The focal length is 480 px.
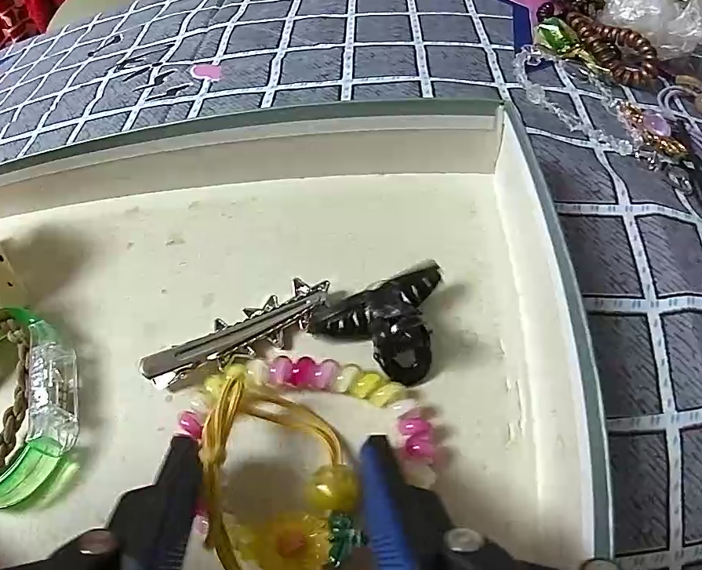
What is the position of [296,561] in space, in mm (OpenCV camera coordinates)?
(-11, 67, 102)

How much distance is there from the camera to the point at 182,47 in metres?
0.281

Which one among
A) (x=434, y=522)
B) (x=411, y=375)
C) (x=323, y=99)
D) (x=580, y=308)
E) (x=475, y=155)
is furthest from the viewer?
(x=323, y=99)

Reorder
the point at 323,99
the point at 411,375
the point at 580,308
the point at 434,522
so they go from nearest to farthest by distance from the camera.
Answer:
1. the point at 434,522
2. the point at 580,308
3. the point at 411,375
4. the point at 323,99

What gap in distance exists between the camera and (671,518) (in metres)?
0.110

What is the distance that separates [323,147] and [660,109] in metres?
0.189

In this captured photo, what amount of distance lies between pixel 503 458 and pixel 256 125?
0.140 m

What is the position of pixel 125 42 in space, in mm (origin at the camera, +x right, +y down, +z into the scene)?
(-162, -189, 303)

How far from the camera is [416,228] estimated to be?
0.173 m

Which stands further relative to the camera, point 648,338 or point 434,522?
point 648,338

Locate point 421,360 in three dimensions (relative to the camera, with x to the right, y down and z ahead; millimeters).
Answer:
(21, 21, 138)

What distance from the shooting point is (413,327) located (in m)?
0.135

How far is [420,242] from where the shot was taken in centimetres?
16.9

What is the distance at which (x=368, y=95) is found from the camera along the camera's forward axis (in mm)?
223

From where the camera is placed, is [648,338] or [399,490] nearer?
[399,490]

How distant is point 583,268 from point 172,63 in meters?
0.255

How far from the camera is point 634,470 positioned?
120 mm

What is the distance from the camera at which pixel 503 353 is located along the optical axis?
0.473 feet

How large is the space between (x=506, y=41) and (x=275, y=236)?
19.0cm

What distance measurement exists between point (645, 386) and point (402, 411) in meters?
0.083

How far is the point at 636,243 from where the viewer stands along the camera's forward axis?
6.44 inches

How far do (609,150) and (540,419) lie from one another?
136 millimetres
